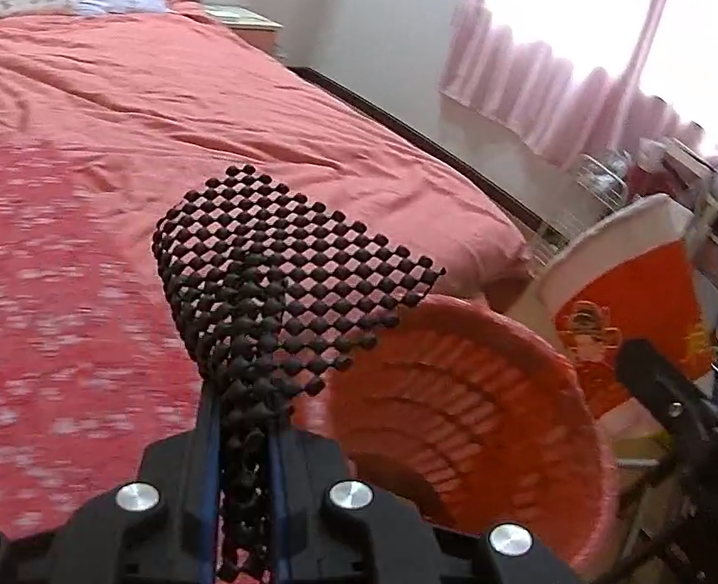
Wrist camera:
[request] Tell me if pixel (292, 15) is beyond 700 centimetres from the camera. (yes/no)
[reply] no
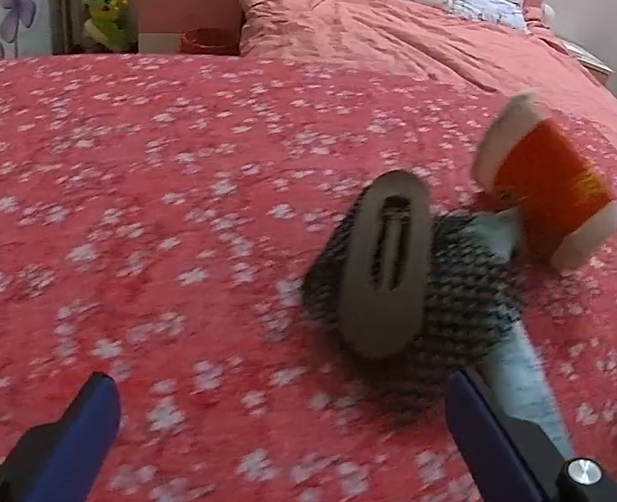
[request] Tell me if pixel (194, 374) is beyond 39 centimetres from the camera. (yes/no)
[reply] no
